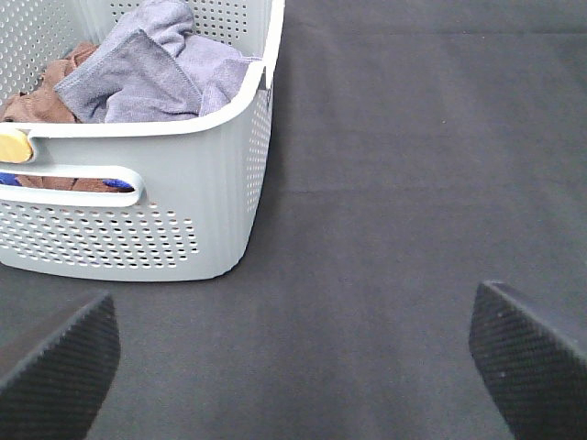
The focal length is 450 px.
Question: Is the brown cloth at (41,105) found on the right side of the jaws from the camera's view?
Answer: No

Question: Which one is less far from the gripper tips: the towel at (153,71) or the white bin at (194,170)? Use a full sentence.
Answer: In the comparison of the towel at (153,71) and the white bin at (194,170), the gripper's nearest is the white bin.

